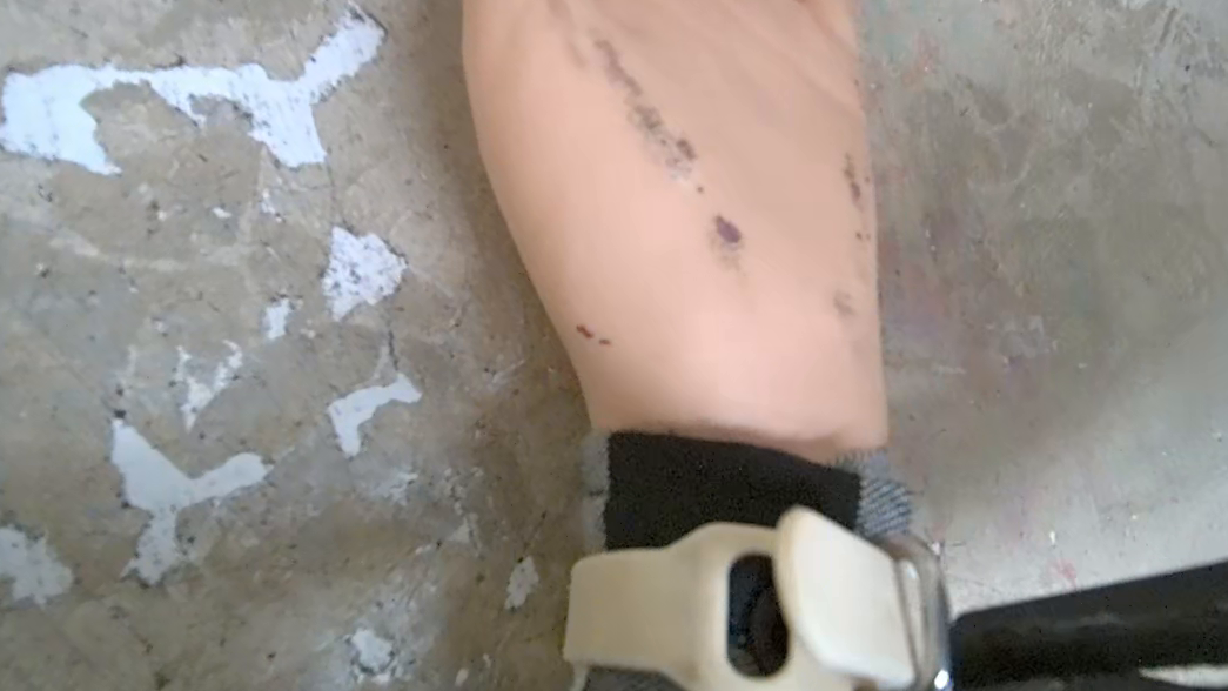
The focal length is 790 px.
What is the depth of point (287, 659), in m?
0.124
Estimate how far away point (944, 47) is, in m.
0.227
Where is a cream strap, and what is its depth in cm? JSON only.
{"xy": [859, 594], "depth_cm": 10.1}
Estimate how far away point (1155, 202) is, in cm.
26.4
